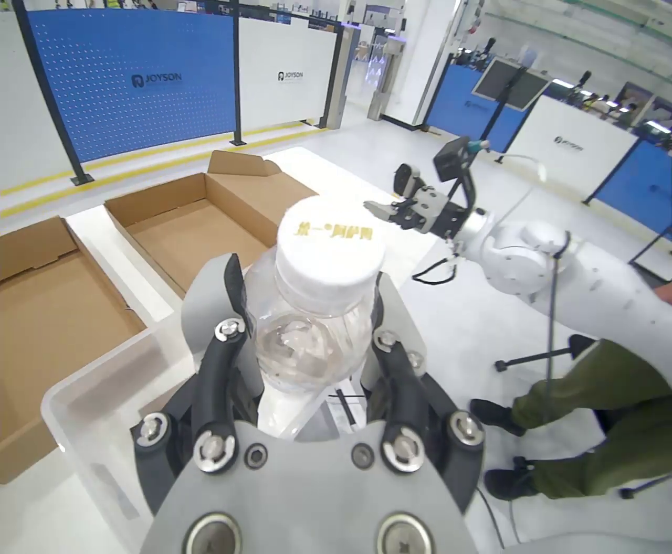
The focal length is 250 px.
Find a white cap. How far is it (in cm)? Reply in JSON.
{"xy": [327, 258], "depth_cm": 8.1}
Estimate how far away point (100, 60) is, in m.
1.489
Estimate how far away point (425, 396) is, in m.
0.075
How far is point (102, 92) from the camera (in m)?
1.610
